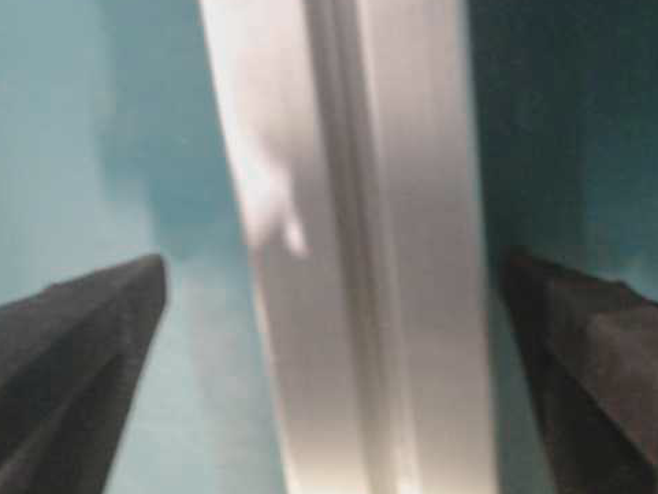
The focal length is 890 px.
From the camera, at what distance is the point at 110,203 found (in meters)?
0.161

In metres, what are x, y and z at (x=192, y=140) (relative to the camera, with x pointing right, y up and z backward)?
(-0.024, 0.019, -0.155)

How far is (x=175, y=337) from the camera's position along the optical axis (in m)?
0.171

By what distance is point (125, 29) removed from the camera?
149 mm

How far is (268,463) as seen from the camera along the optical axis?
18.1 cm

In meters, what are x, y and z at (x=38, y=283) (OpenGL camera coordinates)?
(-0.056, -0.007, -0.169)

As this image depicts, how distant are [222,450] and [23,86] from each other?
0.081m

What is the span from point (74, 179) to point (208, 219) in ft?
0.083

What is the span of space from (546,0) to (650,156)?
0.106 feet

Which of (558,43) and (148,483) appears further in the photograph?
(148,483)

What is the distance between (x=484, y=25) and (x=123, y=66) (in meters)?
0.061

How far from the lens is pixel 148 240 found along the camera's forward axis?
16.3 cm

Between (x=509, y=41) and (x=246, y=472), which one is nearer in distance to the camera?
(x=509, y=41)

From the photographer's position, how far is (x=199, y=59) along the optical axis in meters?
0.150

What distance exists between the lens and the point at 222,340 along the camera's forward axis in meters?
0.170

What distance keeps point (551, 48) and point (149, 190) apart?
73 millimetres

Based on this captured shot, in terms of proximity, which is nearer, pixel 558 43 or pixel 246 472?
pixel 558 43

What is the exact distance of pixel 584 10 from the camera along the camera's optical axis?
14.4 cm

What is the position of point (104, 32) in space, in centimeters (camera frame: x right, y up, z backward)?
(-3.8, 3.6, -14.9)

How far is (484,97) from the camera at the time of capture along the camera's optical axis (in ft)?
0.485

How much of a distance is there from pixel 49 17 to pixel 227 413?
8.2 cm
